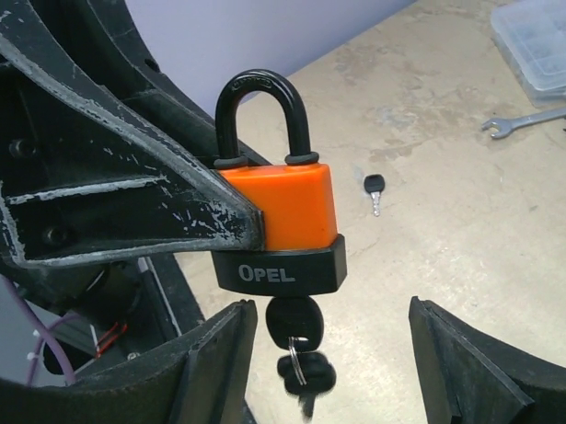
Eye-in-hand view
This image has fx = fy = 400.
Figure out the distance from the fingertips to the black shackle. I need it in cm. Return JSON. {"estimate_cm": 7.9}
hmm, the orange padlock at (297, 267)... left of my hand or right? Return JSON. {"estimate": "left"}
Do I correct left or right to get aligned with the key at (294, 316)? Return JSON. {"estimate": "left"}
